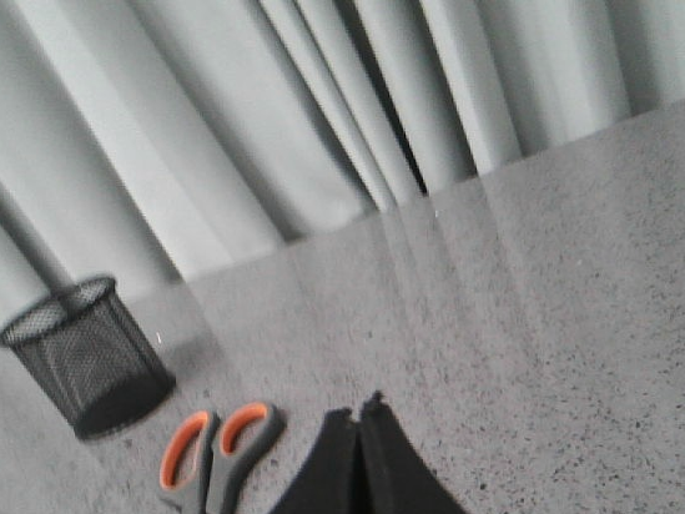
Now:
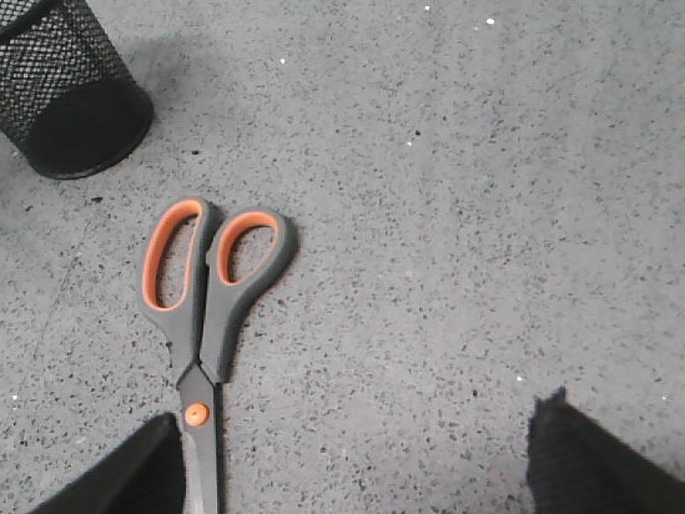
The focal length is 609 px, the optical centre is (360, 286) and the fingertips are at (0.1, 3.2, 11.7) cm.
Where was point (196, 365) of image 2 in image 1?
out of view
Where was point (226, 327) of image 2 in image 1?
[227, 482]
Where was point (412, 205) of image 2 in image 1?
[371, 373]
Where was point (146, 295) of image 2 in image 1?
[163, 482]
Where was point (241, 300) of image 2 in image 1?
[239, 463]
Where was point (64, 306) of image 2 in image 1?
out of view
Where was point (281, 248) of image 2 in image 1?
[270, 422]
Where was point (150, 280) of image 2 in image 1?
[166, 472]
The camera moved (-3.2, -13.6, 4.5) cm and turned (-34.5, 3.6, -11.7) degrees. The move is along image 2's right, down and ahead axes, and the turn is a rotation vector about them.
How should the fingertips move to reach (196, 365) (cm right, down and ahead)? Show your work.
Match in image 1: out of view, so can't triangulate
Depth by eye ≈ 27.8 cm
Right of the camera = (x − centre x) × depth / focal length = (196 − 360) × 27.8 / 609 = -7.5 cm
Down from the camera = (y − centre y) × depth / focal length = (365 − 286) × 27.8 / 609 = 3.6 cm
From the fingertips = (right, down, depth) − fingertips = (-7.5, 3.6, 27.8) − (0.1, 3.2, 11.7) = (-7.6, 0.4, 16.1) cm
Would closing now pinch that exact spot? no
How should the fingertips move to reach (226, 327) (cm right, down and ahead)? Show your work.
Match in image 1: (227, 482)
Lens distortion: small
With the camera's turn undone = (227, 482) rotated by (34.5, -3.6, 11.7) degrees = (185, 70)
Disparity in y = 70 − 327 = -257 px
Pixels from centre = 70 − 286 = -216 px
Depth = (focal length × move down − pixels from centre × move ahead) / disparity = (609 × (-13.6) − (-216) × 4.5) / (-257) = (-8282.4 − (-972)) / (-257) = -7310.4 / (-257) = 28.4 cm
Right of the camera = (x − centre x) × depth / focal length = (226 − 360) × 28.4 / 609 = -6.2 cm
Down from the camera = (y − centre y) × depth / focal length = (327 − 286) × 28.4 / 609 = 1.9 cm
From the fingertips = (right, down, depth) − fingertips = (-6.2, 1.9, 28.4) − (0.1, 3.2, 11.7) = (-6.3, -1.3, 16.7) cm
Would closing now pinch that exact spot? no
